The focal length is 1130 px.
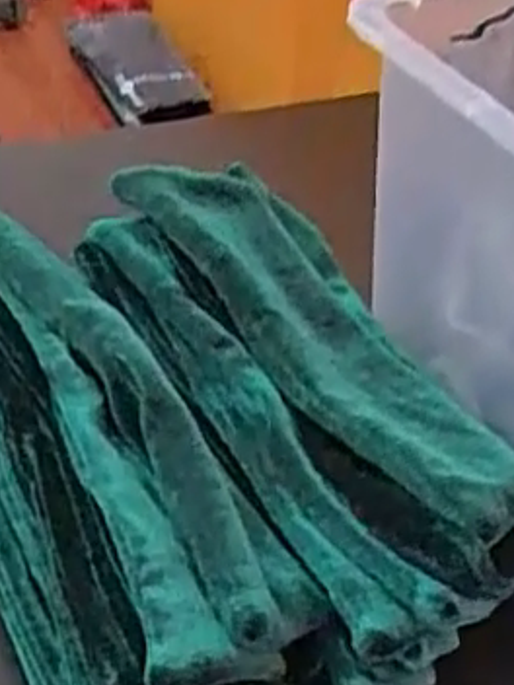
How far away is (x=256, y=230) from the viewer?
37.1 cm

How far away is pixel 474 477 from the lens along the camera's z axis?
0.892 ft

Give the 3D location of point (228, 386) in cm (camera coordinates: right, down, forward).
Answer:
(-0.8, 1.3, 32.6)

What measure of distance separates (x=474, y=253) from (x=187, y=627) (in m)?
0.163

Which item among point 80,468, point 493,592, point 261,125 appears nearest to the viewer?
point 493,592

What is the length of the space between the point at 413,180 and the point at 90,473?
0.140 metres

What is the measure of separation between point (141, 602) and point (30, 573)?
0.230ft

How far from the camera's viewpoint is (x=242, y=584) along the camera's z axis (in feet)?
0.829

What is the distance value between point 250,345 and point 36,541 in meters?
0.082

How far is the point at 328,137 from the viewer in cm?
64.0

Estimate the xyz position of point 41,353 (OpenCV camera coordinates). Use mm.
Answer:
(-61, 3, 320)

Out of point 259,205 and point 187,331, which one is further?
point 259,205

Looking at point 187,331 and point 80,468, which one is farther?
point 187,331

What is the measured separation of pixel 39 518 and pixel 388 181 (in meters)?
0.150

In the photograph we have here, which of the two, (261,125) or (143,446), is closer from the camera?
(143,446)

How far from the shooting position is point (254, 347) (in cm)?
32.2

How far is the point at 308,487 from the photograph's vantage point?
29.0 cm

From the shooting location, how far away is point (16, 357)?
33.6cm

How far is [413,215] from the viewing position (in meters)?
0.362

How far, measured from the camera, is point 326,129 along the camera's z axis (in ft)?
2.085

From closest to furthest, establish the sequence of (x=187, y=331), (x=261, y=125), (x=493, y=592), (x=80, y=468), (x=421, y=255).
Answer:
1. (x=493, y=592)
2. (x=80, y=468)
3. (x=187, y=331)
4. (x=421, y=255)
5. (x=261, y=125)

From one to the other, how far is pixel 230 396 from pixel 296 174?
35.9 centimetres

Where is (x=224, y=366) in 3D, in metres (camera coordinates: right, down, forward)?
(-0.009, 0.007, 0.327)
